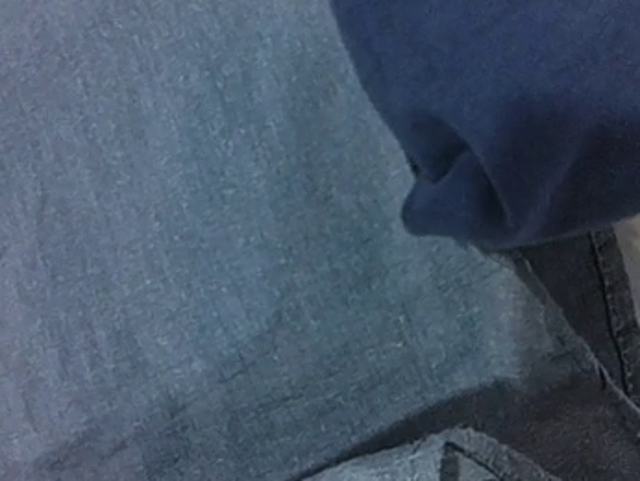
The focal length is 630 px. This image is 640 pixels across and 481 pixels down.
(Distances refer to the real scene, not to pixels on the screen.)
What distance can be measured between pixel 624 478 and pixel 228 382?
0.352 ft

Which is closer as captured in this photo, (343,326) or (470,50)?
(470,50)

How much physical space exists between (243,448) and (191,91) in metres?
0.098

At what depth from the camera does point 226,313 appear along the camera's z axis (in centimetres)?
16.6

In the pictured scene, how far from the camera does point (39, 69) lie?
183 millimetres

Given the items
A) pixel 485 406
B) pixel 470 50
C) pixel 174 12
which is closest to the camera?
pixel 470 50

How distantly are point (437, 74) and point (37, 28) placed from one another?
159mm

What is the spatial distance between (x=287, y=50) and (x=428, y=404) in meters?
0.099

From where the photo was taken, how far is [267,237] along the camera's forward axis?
16.4 centimetres

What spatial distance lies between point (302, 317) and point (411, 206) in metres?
0.077

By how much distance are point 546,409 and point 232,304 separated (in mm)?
85

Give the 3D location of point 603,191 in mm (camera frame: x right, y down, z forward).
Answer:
(38, -7, 79)

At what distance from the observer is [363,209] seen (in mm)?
158

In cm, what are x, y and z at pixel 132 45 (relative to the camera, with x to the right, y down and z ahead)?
(-5.6, -5.6, 17.5)

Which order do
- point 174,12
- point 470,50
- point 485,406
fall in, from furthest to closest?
point 174,12, point 485,406, point 470,50

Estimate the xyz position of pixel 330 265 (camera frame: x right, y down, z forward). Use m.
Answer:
(0.003, 0.006, 0.160)

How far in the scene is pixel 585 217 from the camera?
0.273ft

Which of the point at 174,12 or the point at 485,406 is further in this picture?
the point at 174,12

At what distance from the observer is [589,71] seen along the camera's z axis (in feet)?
0.227

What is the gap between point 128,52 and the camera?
175mm

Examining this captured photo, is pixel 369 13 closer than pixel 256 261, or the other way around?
pixel 369 13

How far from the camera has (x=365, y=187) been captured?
0.158 metres

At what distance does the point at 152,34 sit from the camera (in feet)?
0.569
